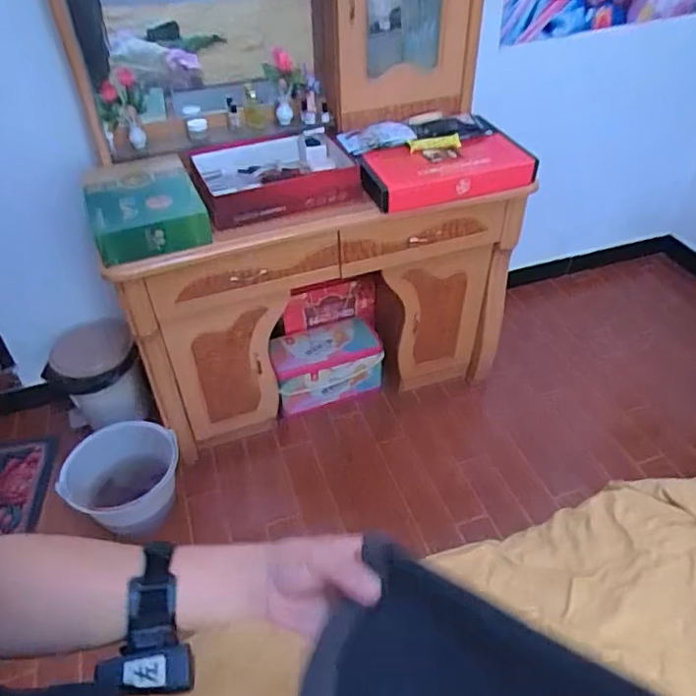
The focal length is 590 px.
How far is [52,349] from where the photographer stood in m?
1.75

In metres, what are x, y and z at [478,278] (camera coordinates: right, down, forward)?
(0.368, -0.196, 1.667)

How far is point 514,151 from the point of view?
140.6 centimetres

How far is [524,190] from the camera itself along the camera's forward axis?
142.8 cm

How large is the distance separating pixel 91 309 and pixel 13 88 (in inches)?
23.52

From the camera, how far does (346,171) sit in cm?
138.0

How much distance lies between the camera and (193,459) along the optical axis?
1.69m

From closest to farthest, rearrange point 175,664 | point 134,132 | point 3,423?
1. point 175,664
2. point 134,132
3. point 3,423

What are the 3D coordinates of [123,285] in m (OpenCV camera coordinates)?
(-0.489, -0.136, 1.284)

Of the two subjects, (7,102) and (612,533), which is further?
(7,102)

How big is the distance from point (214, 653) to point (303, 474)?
0.94 meters

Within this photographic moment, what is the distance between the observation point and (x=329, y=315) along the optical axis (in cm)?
185.7

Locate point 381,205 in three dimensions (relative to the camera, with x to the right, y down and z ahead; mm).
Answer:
(82, -343, 1424)

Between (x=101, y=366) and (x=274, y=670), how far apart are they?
1099 mm

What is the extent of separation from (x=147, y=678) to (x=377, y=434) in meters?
1.46

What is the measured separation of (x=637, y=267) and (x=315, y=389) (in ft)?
4.62

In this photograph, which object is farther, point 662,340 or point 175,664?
point 662,340

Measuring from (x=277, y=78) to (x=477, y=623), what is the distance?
1.50m

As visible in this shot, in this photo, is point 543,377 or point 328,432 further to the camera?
point 543,377

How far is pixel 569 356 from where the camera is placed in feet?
7.15

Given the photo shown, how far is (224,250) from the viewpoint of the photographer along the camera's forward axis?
1328 millimetres

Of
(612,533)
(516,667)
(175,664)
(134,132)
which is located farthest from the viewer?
(134,132)

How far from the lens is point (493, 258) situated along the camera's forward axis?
63.84 inches
